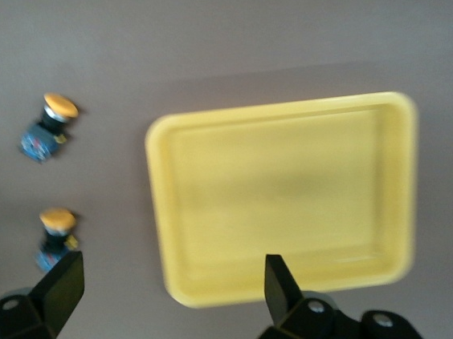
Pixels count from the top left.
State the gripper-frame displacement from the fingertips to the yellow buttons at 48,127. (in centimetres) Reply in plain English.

The arm brings its fingertips to the yellow buttons at 48,127 by translating the gripper 16.7 centimetres to the left, 6.0 centimetres up and 21.8 centimetres forward.

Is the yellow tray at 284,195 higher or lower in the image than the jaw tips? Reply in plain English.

In the image, the yellow tray at 284,195 appears higher than the jaw tips.

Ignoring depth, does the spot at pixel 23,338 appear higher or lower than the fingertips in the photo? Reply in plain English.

In the photo, the spot at pixel 23,338 appears lower than the fingertips.

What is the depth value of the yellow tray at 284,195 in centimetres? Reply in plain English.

The range from the camera to the yellow tray at 284,195 is 42.6 centimetres.

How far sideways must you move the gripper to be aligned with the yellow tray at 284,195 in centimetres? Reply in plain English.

Lining my fingers up with the yellow tray at 284,195 takes a sideways move of 13.2 centimetres to the right.

